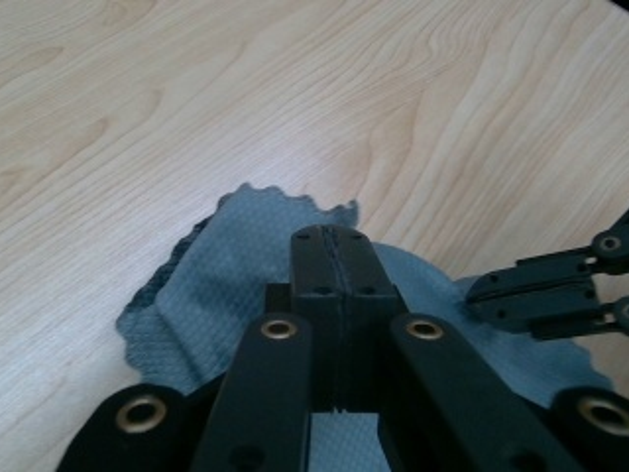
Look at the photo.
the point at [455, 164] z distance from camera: 24.6 centimeters
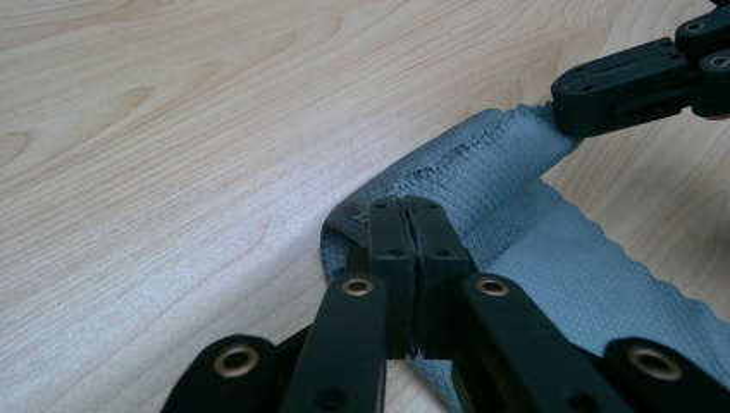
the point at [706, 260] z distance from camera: 19.4 centimeters
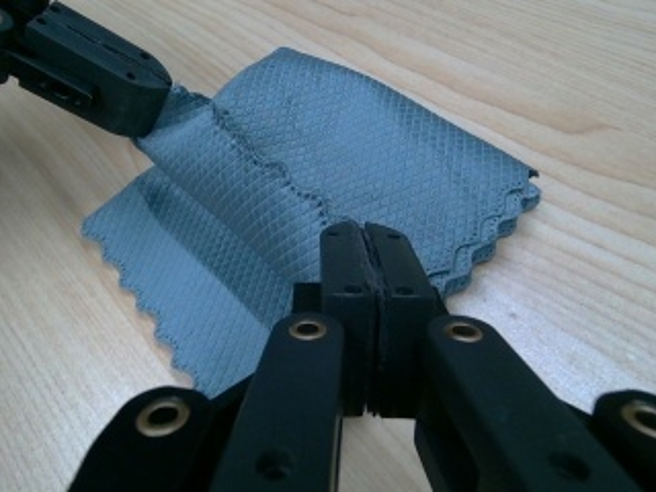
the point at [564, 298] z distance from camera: 13.7 centimeters
